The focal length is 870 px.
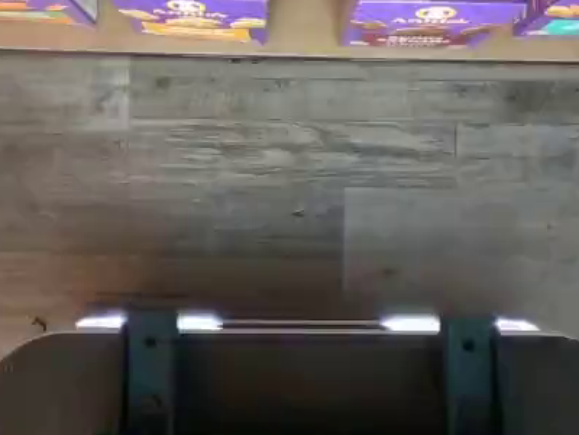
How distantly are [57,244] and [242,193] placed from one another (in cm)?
22.0

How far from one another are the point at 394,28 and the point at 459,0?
0.101 metres

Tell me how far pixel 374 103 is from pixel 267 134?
126mm

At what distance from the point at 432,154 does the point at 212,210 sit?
10.11 inches

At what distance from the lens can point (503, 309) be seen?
3.273ft

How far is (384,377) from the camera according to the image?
0.669 m

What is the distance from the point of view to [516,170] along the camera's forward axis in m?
0.994

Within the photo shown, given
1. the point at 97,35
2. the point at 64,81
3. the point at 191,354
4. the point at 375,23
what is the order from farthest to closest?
the point at 64,81 → the point at 97,35 → the point at 375,23 → the point at 191,354

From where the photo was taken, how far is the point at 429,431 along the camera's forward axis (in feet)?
2.189

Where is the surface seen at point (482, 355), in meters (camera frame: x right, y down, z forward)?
(0.140, 0.100, 0.646)

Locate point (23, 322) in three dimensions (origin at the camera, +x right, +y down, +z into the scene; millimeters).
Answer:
(-304, 120, 991)

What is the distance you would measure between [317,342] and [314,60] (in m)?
0.414

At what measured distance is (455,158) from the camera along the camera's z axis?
3.256 ft

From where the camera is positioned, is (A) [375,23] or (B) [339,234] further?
(B) [339,234]

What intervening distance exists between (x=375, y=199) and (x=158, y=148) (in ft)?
0.832

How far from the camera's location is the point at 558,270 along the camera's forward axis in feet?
3.270

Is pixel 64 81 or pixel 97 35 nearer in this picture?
pixel 97 35

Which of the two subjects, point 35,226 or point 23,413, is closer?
point 23,413

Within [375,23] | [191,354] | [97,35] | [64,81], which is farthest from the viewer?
[64,81]

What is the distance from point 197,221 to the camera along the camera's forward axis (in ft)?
3.246

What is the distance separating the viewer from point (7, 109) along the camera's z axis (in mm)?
982

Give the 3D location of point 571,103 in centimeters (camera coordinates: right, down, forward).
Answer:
(31.3, -12.7, 99.3)

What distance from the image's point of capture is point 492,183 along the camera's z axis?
99.4 cm
